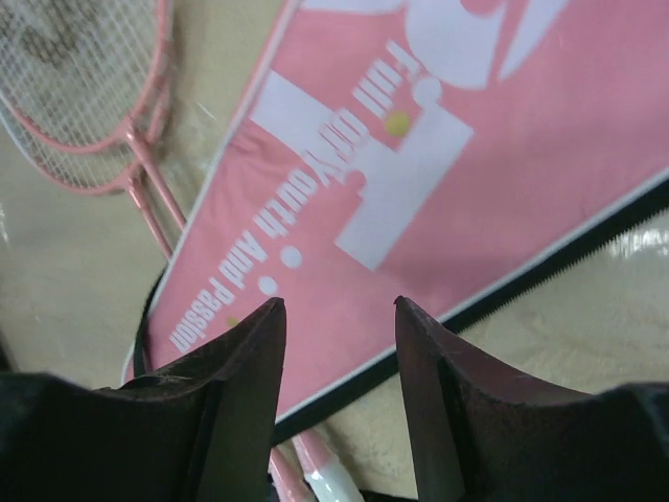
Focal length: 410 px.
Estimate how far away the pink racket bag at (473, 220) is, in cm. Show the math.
Actual size ≈ 22.2 cm
Opposite edges: (189, 220), (640, 220)
Apparent size = 640 - 189 = 451 px
Depth = focal length · actual size / apparent size = 410 · 22.2 / 451 = 20.2 cm
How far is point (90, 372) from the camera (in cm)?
40.4
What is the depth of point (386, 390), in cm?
26.0
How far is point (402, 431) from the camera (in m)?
0.263
